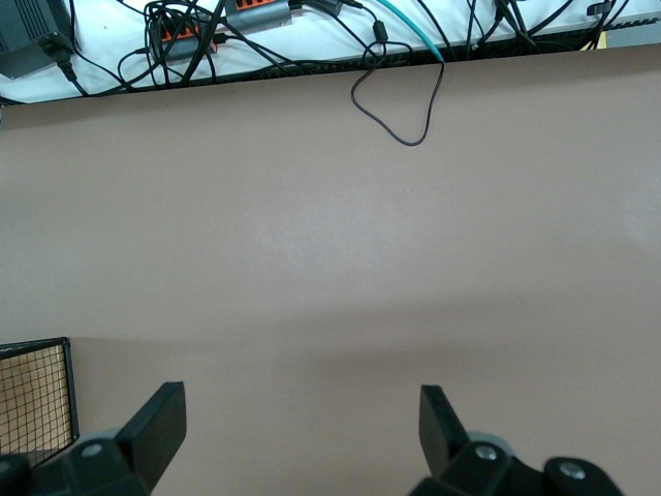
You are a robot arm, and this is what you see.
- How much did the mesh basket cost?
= The photo doesn't show what the mesh basket cost, so I can't tell.
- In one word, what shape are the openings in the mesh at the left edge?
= Square
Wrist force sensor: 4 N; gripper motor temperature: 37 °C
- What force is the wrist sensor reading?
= The wrist force sensor reads 4 N.
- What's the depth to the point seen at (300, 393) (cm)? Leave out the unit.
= 58.4
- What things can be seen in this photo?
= There are two black gripper fingers, a wire mesh basket with a black frame, a plain beige-grey surface, and a tangle of cables with some electronic boxes.
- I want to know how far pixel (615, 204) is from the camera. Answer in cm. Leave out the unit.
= 56.8
